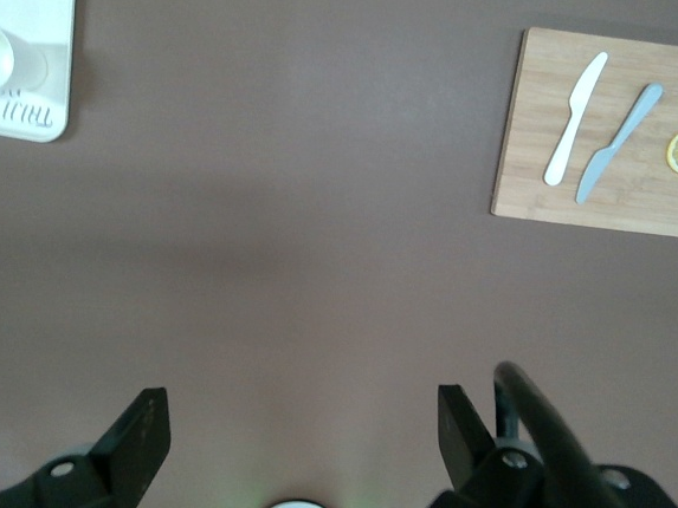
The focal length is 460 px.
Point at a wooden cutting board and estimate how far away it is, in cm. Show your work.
Position in the image: (639, 195)
Edge pixels: (599, 226), (623, 39)
Size in pixels = √((623 − 599)² + (226 − 39)²) = 189 px
Actual size ≈ 23.9 cm
Depth = focal length × actual size / size in pixels = 460 × 23.9 / 189 = 58.2 cm
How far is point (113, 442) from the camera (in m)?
0.115
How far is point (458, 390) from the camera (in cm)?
13.8
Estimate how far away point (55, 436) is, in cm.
67.6
